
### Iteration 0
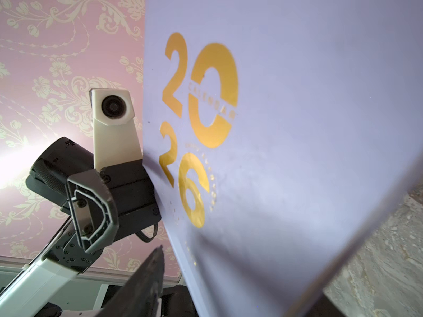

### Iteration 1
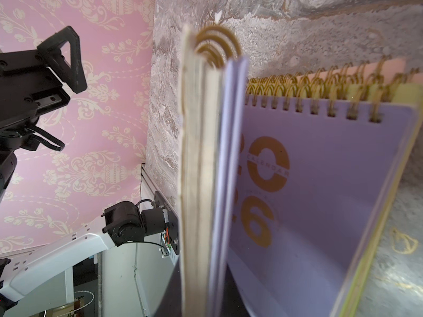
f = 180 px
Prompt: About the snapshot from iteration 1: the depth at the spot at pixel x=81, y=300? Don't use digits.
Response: ninety-two centimetres

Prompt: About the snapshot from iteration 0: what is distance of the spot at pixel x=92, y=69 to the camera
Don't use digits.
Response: fifty centimetres

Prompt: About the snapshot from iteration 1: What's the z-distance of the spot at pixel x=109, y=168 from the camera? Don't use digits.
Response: sixty-seven centimetres

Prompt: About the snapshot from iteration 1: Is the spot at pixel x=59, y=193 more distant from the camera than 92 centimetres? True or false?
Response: false

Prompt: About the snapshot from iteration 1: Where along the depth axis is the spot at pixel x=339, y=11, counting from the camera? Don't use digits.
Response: sixteen centimetres

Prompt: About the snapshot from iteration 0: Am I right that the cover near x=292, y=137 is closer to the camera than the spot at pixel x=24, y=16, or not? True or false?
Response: true

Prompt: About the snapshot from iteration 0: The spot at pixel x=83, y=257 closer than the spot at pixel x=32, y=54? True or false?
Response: true

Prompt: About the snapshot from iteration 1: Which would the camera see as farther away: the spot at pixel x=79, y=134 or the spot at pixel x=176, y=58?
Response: the spot at pixel x=79, y=134

